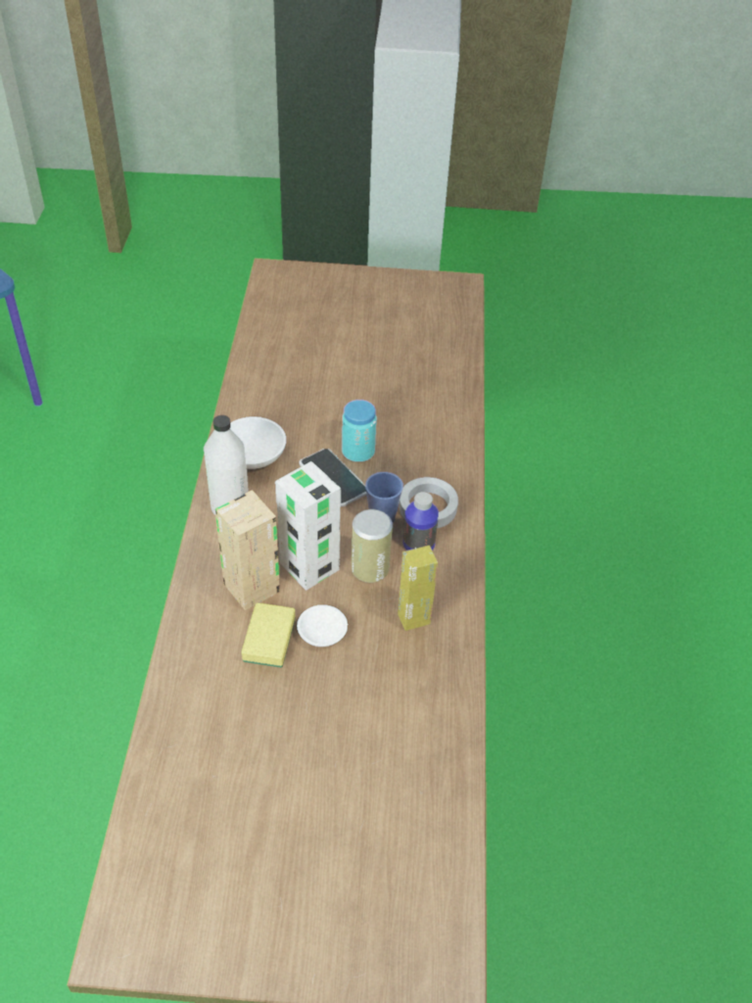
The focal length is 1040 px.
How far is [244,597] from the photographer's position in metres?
1.720

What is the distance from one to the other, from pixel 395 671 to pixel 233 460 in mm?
452

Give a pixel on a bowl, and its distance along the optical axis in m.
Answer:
(322,626), 1.725 m

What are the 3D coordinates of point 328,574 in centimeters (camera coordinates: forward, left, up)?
(179.7, 8.2, -12.6)

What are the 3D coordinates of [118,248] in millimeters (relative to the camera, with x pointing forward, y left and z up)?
(3894, 962, 947)

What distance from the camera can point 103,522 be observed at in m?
3.001

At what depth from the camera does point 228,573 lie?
5.682ft

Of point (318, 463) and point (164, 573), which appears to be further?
point (164, 573)

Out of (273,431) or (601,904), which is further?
(601,904)

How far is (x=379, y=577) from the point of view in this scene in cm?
178.6

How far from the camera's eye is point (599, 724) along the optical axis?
2.605m

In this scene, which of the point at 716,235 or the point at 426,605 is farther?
the point at 716,235

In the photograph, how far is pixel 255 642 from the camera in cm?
167.0

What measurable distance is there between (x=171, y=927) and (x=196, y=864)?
0.089 metres

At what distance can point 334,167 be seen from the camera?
11.840 feet

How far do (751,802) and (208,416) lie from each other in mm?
1930

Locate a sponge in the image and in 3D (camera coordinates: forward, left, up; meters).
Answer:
[268,635], at (1.680, 0.173, -0.216)

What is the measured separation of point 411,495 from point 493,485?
4.133ft

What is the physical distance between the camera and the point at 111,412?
331.6 centimetres
